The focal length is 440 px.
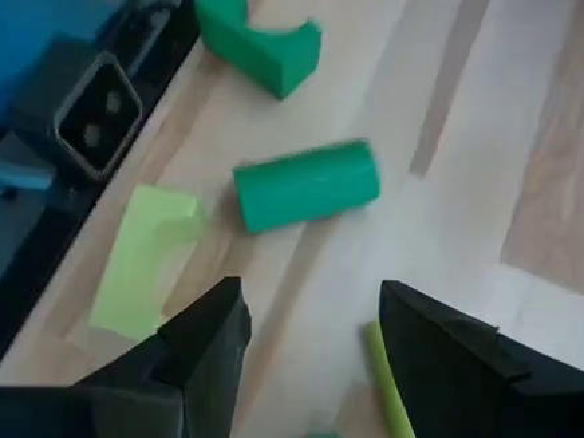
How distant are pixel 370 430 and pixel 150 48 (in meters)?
0.216

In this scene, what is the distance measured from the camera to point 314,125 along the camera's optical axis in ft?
0.734

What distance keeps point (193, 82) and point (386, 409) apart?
0.183 m

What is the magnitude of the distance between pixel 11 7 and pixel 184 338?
62.0 cm

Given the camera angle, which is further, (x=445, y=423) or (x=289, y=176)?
(x=289, y=176)

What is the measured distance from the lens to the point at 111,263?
16.6 cm

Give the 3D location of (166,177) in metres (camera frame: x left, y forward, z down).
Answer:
(0.062, 0.212, -0.020)

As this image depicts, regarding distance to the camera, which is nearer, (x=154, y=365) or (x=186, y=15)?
(x=154, y=365)

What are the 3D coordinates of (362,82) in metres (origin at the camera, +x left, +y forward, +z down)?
(-0.037, 0.233, -0.072)

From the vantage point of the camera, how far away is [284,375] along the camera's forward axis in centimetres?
18.3

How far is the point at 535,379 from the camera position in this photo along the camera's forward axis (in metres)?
0.061

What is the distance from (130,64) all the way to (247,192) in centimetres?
8.9

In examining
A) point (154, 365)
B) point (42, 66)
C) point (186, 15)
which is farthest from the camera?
point (186, 15)

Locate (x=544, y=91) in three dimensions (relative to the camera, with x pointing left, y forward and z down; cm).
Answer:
(-13.2, 23.3, -6.7)

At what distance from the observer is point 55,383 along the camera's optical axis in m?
0.184

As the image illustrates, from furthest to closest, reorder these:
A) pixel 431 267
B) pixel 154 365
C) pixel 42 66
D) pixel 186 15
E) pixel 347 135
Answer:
pixel 186 15, pixel 347 135, pixel 431 267, pixel 42 66, pixel 154 365

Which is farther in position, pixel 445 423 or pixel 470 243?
pixel 470 243

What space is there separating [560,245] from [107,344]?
0.685 ft

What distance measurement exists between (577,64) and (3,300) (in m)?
0.311

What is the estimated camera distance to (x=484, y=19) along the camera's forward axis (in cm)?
24.8

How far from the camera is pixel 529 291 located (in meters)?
0.197

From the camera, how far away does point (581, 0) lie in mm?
254

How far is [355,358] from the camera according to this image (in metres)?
0.186
